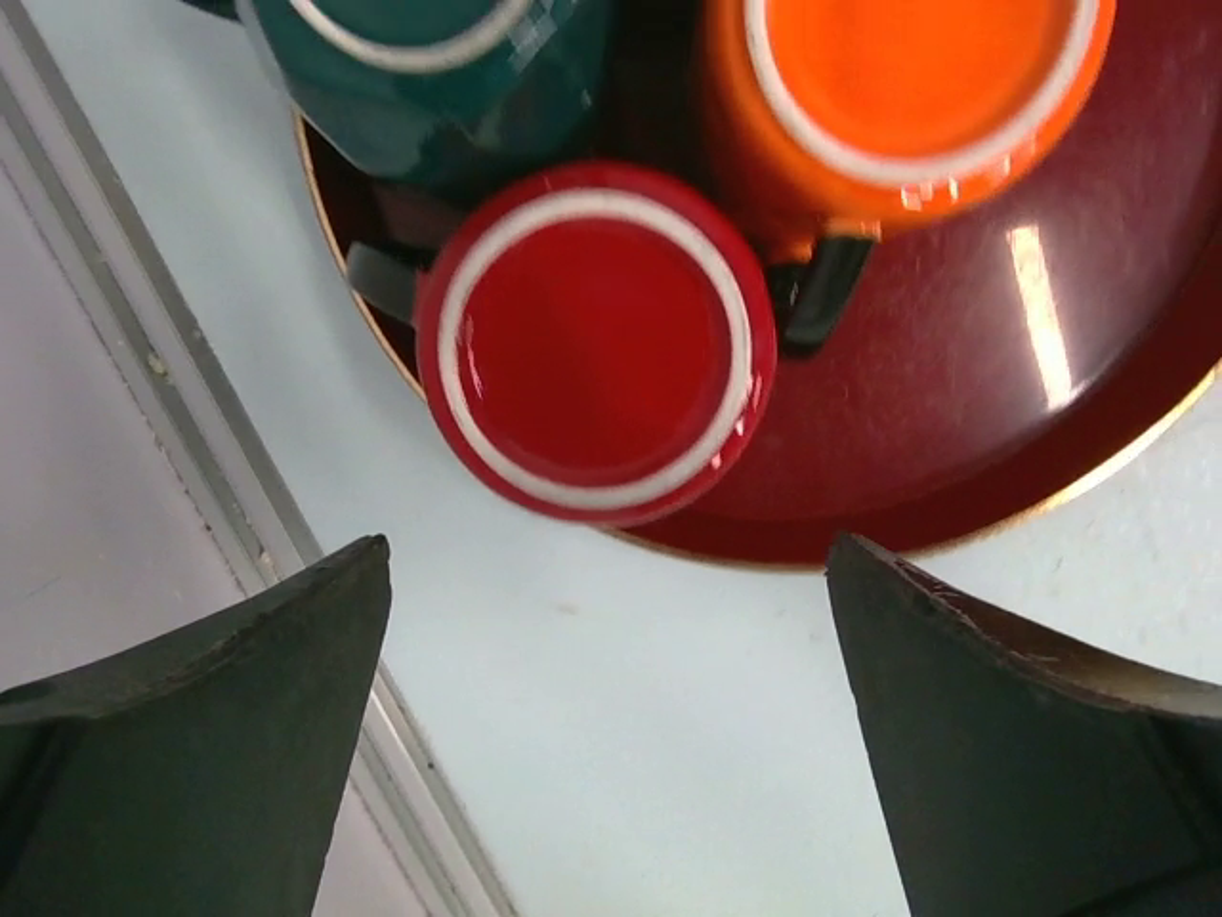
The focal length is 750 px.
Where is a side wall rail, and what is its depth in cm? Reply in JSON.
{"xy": [174, 402], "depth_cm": 29.2}
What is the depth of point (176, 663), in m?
0.085
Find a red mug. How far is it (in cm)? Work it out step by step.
Pixel: (596, 344)
Edges: (470, 216), (724, 470)
Span in the image = sqrt((724 - 470)^2 + (470 - 216)^2) = 359 px
Real span ≈ 7.8 cm
Distance = focal length * real span / span in the image = 750 * 7.8 / 359 = 16.3 cm
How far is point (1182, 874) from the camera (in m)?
0.060
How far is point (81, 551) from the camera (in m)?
0.258
